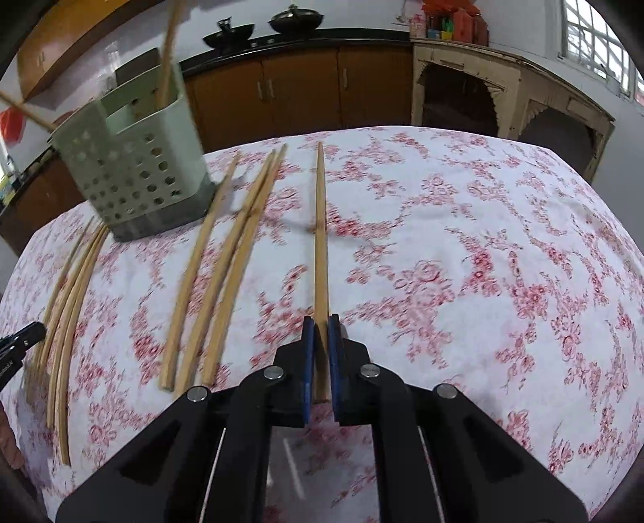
Not the pixel distance, the real one: how far is the point at (x=445, y=294) from the point at (x=318, y=49)?
A: 66.3 centimeters B: 130.0 centimeters

B: 130.0 centimeters

How far is the point at (x=280, y=330) from me, looking through this camera?
A: 22.2 centimeters B: 13.3 centimeters C: 8.0 centimeters

B: 13.3 centimeters

distance camera the point at (x=445, y=294)
A: 22.1 centimeters B: 8.7 centimeters C: 13.9 centimeters D: 5.4 centimeters

C: 13.9 centimeters

how far away is the point at (x=156, y=349) from the camera in this shot
A: 8.9 centimeters B: 6.2 centimeters C: 12.7 centimeters

C: 12.7 centimeters

Is the point at (x=348, y=329) or is the point at (x=318, y=49) the farther one from the camera?
A: the point at (x=318, y=49) B: the point at (x=348, y=329)

A: the point at (x=318, y=49)

I need to know: is the point at (x=282, y=310) over 30 centimeters from the camera?
A: Yes B: No

B: No

I need to know if the point at (x=184, y=363) is closer than 20 centimeters to the camera.
A: No B: Yes

B: Yes

Judging from the image, how far is the point at (x=282, y=310) from the point at (x=156, y=349)?
A: 8.9 centimeters B: 5.8 centimeters C: 13.6 centimeters

A: 8.9 centimeters

